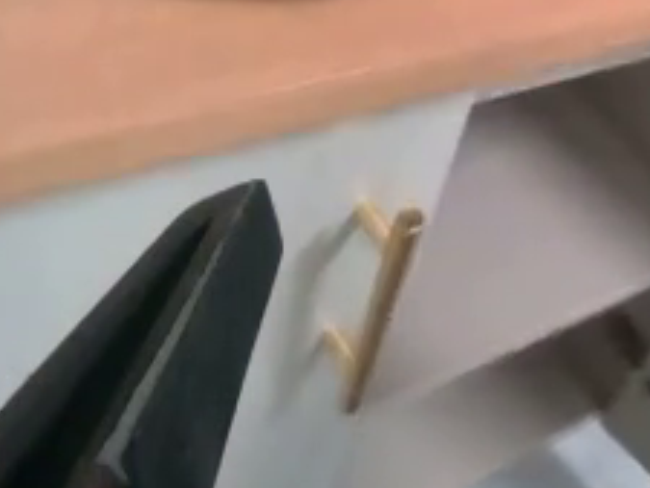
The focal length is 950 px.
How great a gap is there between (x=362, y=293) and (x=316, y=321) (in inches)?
0.96

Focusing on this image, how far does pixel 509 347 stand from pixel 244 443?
22.9 cm

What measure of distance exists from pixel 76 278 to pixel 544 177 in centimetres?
52.0

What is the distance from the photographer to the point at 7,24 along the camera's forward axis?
0.883ft

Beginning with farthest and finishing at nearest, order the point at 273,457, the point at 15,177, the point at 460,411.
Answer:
the point at 460,411 > the point at 273,457 > the point at 15,177

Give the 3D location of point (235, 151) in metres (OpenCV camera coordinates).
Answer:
(-0.026, -0.029, 0.311)

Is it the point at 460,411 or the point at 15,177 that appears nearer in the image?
the point at 15,177

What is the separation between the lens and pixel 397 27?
29.9 cm

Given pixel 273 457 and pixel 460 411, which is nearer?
pixel 273 457

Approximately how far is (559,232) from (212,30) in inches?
19.89

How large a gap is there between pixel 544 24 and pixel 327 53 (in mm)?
81

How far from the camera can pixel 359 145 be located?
34.7 centimetres

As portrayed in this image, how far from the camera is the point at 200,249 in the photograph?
0.115m

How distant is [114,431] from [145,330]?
0.018 meters

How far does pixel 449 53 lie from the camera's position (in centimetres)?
29.8

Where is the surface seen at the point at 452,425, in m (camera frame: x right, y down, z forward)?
(0.127, 0.180, 0.924)

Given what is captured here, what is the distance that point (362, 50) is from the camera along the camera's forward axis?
290 millimetres

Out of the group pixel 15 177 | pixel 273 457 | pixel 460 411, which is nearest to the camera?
pixel 15 177

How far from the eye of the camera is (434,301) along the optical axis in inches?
26.68

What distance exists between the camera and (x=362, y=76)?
0.940ft

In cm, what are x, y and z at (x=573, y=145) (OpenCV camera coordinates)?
(21.6, -8.6, 79.8)

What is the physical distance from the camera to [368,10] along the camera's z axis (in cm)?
30.1
